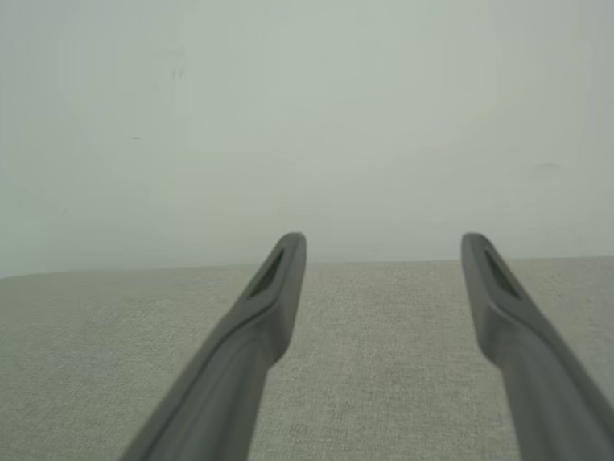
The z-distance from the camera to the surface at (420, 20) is 49.8 centimeters.
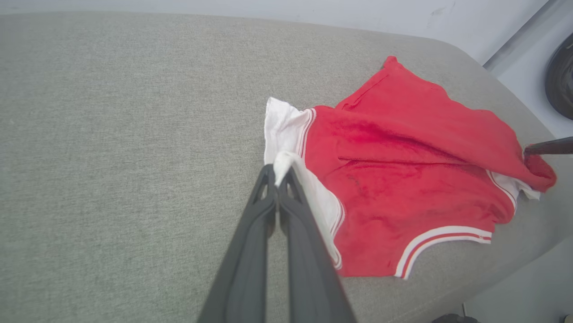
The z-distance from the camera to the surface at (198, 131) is 22.6 centimeters.
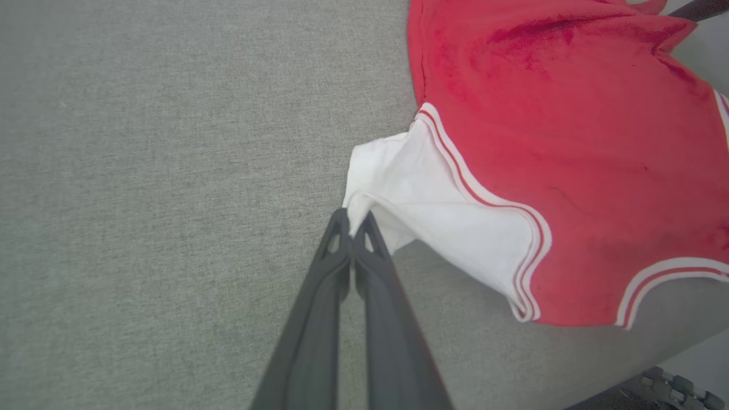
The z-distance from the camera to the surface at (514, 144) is 20.4 centimeters.
